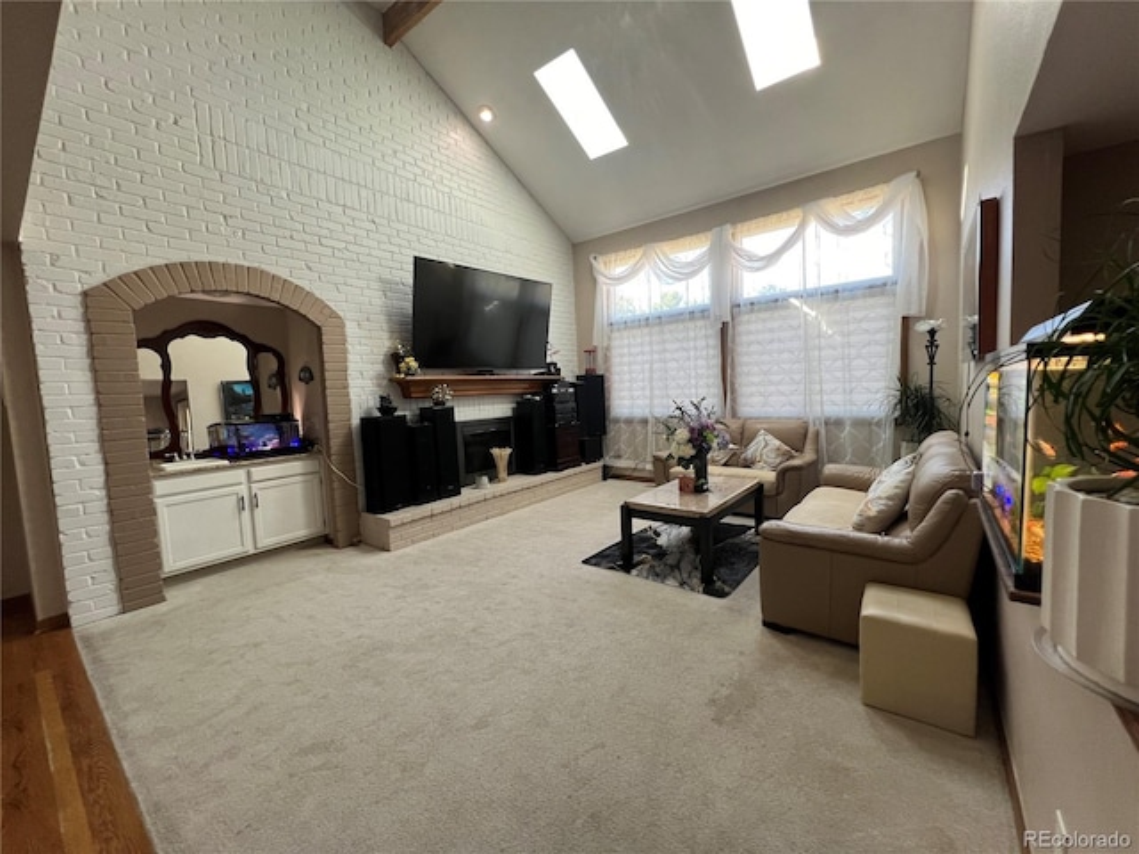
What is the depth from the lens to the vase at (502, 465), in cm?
514.8
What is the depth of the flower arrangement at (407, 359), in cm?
441.4
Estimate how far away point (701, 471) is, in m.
3.511
